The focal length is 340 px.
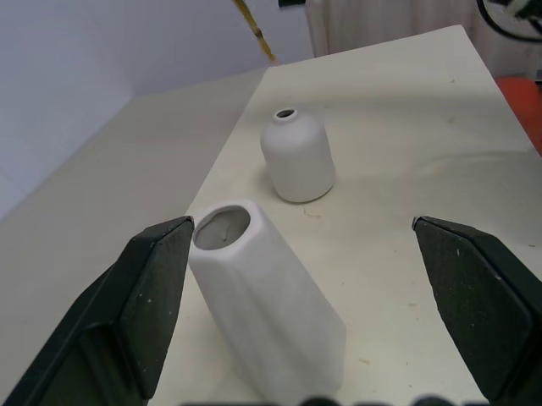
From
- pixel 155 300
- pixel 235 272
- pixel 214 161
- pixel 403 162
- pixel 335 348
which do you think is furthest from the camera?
pixel 214 161

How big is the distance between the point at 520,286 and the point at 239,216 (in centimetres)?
12.3

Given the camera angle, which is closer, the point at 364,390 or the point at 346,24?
the point at 364,390

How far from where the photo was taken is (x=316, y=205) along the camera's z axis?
36.2 centimetres

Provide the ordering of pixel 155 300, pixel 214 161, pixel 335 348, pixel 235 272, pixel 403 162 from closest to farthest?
pixel 155 300 → pixel 235 272 → pixel 335 348 → pixel 403 162 → pixel 214 161

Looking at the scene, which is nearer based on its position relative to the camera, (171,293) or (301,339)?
(171,293)

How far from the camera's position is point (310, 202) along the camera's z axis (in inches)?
14.45

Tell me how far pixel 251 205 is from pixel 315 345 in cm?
9.3

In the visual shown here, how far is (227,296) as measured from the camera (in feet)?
0.510

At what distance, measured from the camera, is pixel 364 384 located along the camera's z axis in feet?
0.718

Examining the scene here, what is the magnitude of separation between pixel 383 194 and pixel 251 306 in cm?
23.1

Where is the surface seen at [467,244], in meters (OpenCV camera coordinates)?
(0.045, 0.009, 0.076)

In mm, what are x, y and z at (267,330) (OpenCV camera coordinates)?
(-2, 63, 169)

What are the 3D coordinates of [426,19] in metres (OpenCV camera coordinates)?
(0.425, -0.510, 0.902)

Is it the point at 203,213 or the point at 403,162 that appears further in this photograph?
the point at 403,162

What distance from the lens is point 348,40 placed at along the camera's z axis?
98.2 cm

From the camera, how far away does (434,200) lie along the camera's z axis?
317 millimetres

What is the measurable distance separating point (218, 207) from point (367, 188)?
23.0 cm

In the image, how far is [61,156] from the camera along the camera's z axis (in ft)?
2.289

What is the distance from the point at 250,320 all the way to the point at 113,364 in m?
0.108

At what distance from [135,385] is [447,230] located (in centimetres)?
8.1

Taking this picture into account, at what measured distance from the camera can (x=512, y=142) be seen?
1.133ft

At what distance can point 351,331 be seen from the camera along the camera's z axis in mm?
246
